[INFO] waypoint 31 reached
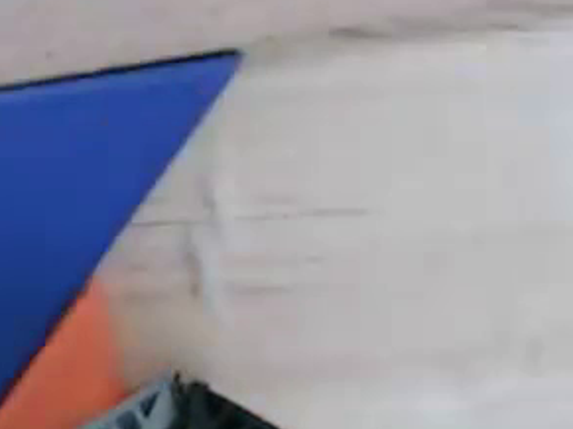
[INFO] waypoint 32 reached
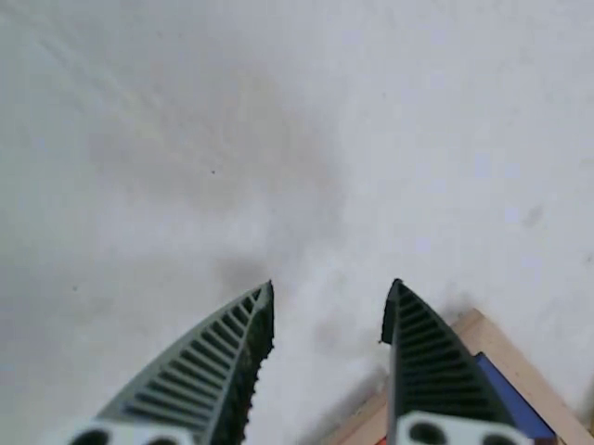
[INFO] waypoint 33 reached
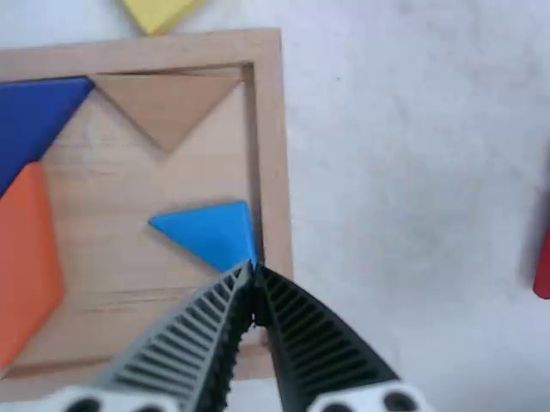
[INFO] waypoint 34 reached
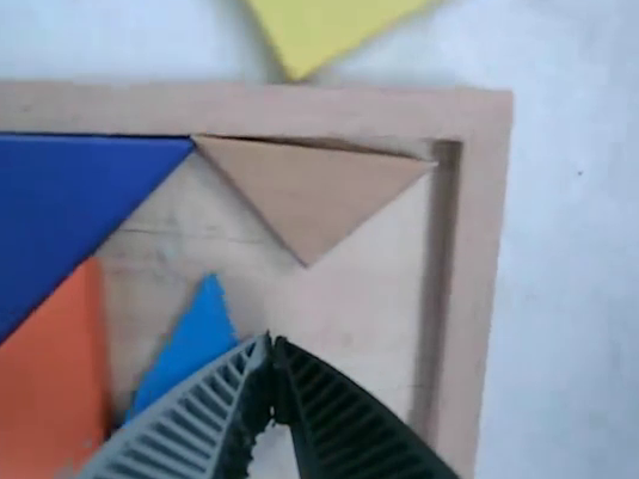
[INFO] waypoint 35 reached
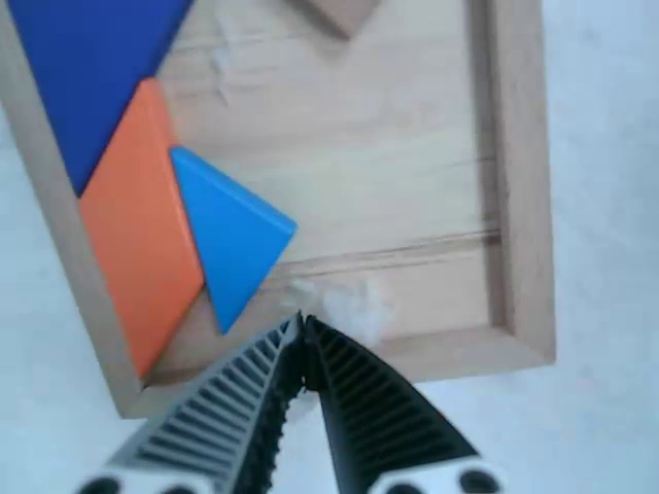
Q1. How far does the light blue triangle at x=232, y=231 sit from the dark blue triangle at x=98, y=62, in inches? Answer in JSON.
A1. {"estimate_in": 1.8}

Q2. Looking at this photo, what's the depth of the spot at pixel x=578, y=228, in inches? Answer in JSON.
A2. {"estimate_in": 4.6}

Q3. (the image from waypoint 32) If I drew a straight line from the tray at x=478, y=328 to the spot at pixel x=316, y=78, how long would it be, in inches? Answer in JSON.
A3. {"estimate_in": 4.2}

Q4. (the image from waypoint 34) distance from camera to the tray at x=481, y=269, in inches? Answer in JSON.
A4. {"estimate_in": 4.5}

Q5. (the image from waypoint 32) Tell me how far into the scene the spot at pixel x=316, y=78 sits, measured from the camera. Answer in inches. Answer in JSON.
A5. {"estimate_in": 5.6}

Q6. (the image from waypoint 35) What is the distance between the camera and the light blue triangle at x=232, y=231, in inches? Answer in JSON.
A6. {"estimate_in": 4.3}

